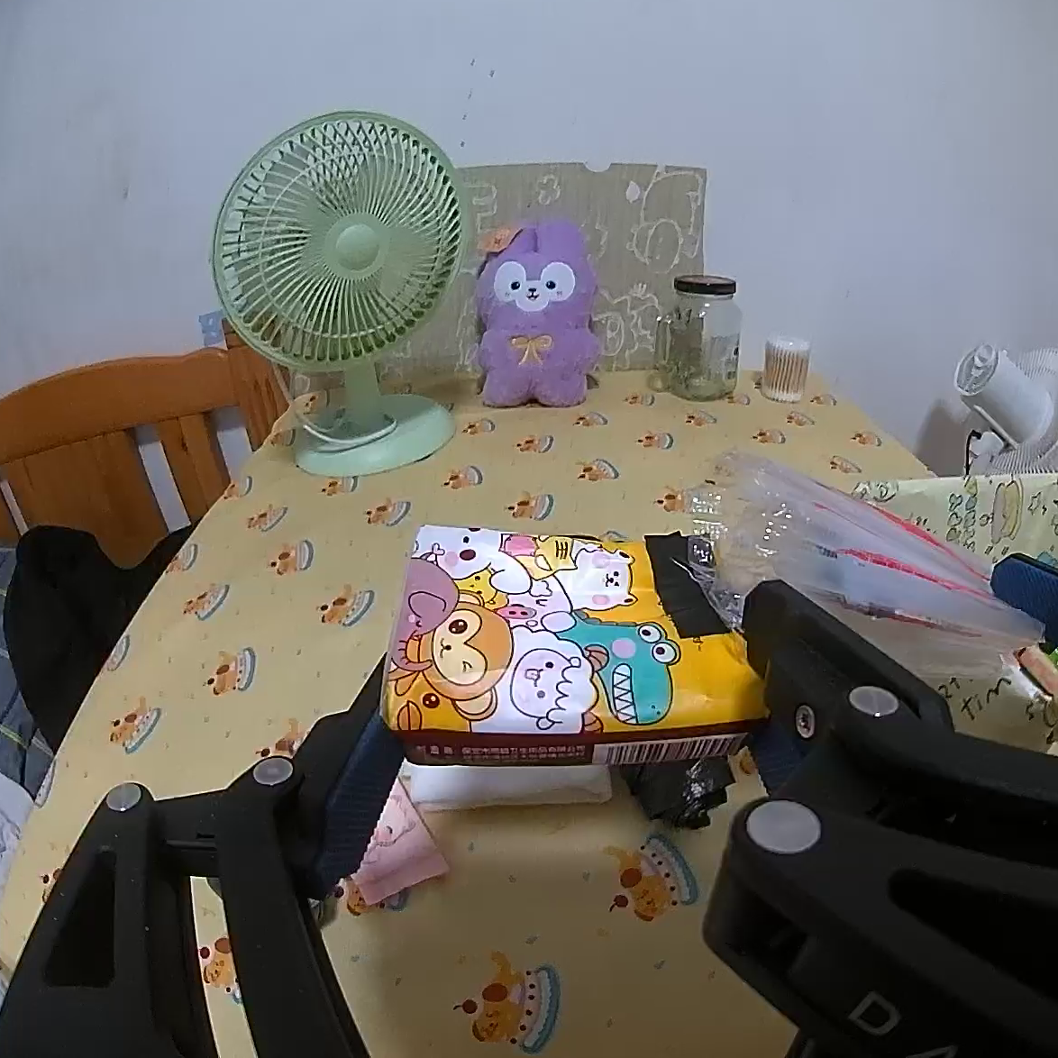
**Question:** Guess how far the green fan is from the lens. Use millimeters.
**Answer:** 347

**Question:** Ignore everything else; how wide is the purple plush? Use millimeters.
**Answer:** 124

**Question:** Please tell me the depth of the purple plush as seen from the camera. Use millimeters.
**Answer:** 580

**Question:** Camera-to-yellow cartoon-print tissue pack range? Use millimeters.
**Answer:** 104

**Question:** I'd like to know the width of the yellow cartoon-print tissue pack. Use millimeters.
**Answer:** 70

